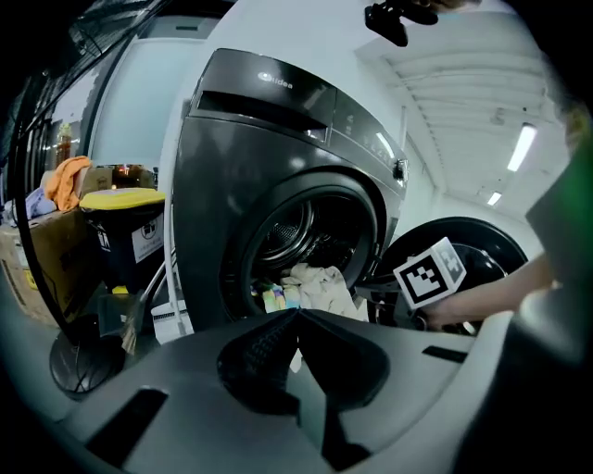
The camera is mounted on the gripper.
I need to know if the surface at (247, 286) is closer than 300 mm to the camera. yes
Give an estimate of the distance between the surface at (296, 151) and the surface at (238, 132). 83 mm
So how far away from us is the surface at (296, 151) in this picture? 182 mm
Does the surface at (238, 132) or the surface at (317, 149) sit farther from the camera? the surface at (317, 149)
How distant is the surface at (247, 286) from the surface at (366, 128)? 388 mm
If I'm looking through this camera, how far away is the surface at (366, 128)? 216 mm
How far does the surface at (187, 152) lie from the point of view of this shot? 130 mm
Quick one: depth of the surface at (283, 207)? 220 mm
